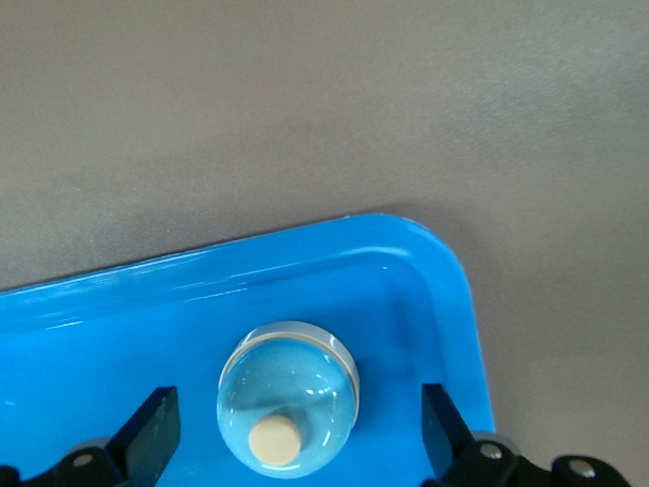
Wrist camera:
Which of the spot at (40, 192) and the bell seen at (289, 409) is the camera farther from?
The spot at (40, 192).
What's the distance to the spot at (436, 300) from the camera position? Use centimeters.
15 cm.
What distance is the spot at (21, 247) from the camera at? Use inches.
8 in.
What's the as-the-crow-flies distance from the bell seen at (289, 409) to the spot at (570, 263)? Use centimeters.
13 cm.
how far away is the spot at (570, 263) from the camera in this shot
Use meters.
0.18 m.
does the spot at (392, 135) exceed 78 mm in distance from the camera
Yes.
